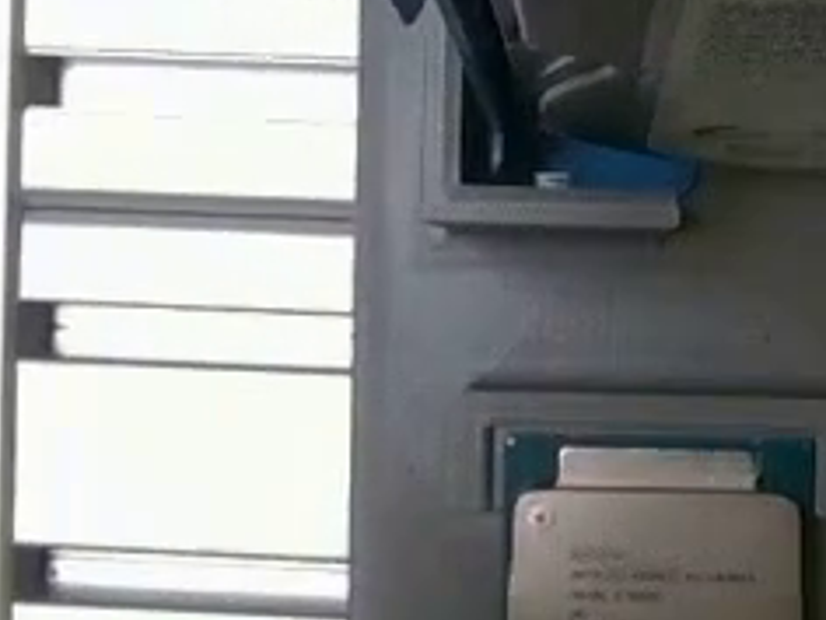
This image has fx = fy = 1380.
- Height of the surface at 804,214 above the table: 0.000 meters
